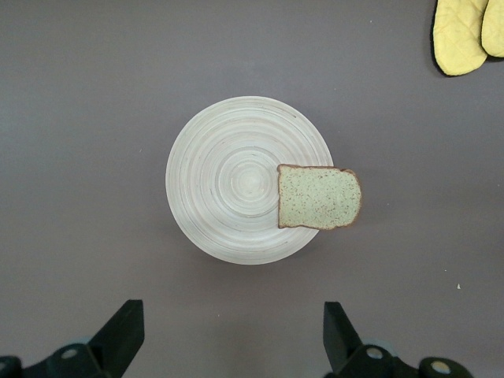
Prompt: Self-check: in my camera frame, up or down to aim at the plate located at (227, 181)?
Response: Shift up.

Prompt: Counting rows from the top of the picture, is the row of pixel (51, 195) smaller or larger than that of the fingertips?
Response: The row number is smaller for pixel (51, 195).

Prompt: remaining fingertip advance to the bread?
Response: 35.9 centimetres from the fingertips.

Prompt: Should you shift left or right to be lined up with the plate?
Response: Easy: left.

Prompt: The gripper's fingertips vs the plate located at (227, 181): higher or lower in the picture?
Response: The gripper's fingertips are lower in the picture.

